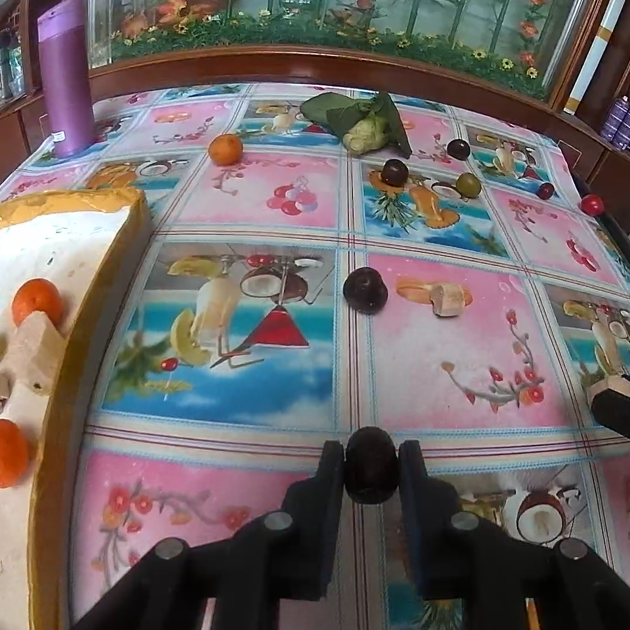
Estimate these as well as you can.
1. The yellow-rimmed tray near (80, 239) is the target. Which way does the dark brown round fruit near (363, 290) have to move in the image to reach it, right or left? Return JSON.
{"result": "left"}
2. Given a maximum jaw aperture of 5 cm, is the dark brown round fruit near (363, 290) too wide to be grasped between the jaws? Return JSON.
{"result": false}
